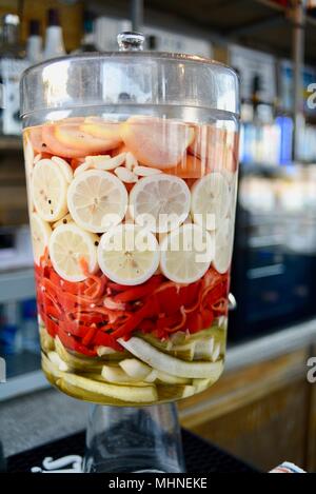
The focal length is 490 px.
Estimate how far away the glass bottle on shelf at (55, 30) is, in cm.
143.3
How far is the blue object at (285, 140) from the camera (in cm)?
212.9
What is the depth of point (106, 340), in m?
0.408
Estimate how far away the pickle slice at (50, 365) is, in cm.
45.7
